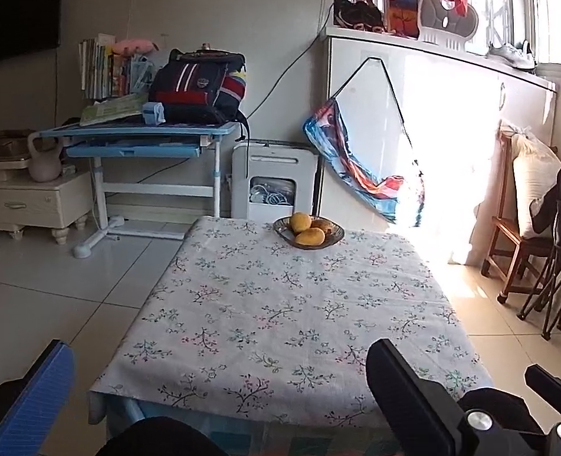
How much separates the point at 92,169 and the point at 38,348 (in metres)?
0.941

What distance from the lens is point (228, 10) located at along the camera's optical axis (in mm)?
1446

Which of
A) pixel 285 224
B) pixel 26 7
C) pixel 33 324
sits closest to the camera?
pixel 285 224

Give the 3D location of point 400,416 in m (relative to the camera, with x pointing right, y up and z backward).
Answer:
(0.036, -0.052, -0.091)

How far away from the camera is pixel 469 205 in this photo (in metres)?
1.534

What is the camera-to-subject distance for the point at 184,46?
1509 millimetres

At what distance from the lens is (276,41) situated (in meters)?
1.511

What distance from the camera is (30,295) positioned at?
43.92 inches

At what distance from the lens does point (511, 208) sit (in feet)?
4.849

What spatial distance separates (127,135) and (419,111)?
119.8cm

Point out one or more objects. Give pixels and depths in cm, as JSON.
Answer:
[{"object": "backpack", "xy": [200, 85], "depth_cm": 119.3}, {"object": "counter", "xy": [291, 318], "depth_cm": 51.2}]

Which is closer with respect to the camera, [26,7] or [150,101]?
[150,101]

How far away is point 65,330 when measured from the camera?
98.6 cm

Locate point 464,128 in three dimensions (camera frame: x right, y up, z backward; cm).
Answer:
(81.6, 43.0, -140.4)

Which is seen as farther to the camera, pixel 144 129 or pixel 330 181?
pixel 330 181

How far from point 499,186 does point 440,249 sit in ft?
1.398

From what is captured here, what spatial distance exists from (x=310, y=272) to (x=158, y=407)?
355 mm

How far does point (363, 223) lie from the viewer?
1581 millimetres
